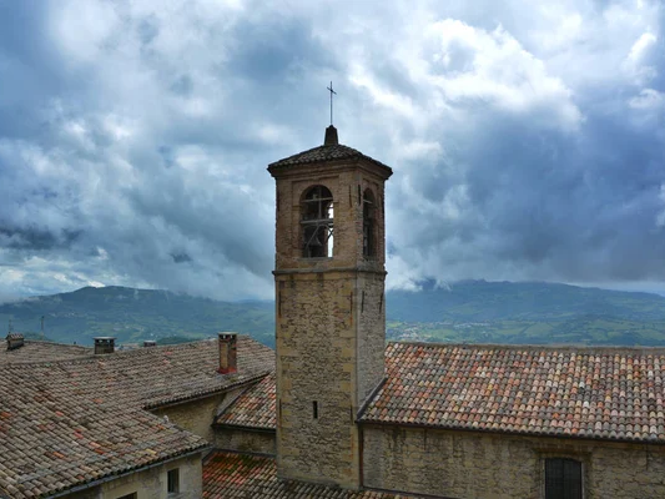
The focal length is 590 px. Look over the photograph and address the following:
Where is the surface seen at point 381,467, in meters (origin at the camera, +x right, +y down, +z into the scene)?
(1.57, 7.02, 19.16)

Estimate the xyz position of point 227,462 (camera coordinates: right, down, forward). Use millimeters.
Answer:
(-4048, 8219, 23023)

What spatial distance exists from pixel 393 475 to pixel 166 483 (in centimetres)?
698

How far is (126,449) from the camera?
16.8m

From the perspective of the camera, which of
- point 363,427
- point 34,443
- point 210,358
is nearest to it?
point 34,443

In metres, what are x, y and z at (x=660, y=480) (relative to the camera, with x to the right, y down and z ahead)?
(8.76, 6.18, 15.80)

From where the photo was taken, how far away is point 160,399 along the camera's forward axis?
21.9 m

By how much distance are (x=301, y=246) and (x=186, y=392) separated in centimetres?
749

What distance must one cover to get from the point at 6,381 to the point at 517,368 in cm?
1626

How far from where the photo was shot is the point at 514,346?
66.9 ft

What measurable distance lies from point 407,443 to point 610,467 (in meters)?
5.85

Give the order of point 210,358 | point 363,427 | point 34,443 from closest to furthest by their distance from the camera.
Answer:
1. point 34,443
2. point 363,427
3. point 210,358

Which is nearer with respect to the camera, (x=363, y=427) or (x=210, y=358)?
(x=363, y=427)

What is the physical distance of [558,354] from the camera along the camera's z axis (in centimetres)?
1990

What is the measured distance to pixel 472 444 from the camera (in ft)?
58.4

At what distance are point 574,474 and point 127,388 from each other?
15.3 m

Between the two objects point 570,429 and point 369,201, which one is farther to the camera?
point 369,201

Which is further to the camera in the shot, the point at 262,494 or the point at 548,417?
the point at 262,494

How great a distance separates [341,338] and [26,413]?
31.6 ft

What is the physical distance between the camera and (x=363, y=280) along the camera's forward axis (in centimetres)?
2046

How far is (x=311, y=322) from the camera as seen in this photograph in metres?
20.6

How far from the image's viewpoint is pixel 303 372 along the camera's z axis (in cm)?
2067

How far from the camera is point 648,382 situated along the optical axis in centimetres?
1765
